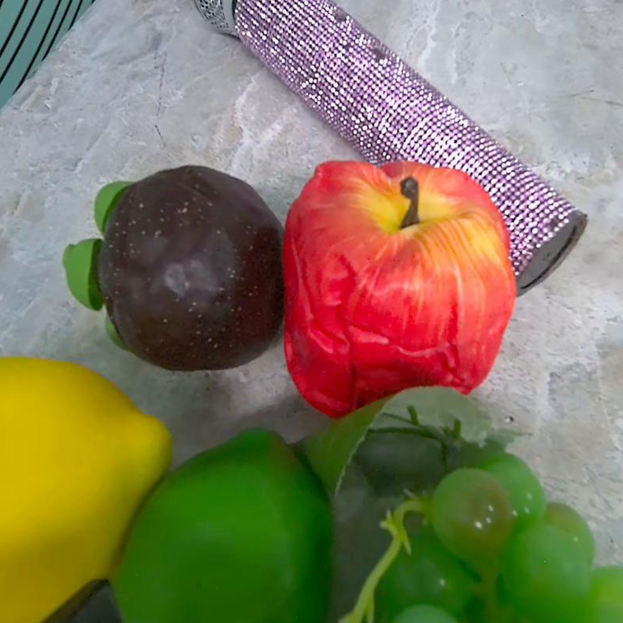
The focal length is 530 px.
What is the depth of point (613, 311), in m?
0.200
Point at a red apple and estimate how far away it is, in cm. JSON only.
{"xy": [394, 244], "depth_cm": 13.3}
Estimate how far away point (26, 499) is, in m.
0.110
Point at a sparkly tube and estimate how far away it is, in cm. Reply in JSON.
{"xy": [363, 90], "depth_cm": 21.4}
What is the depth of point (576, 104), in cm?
26.5
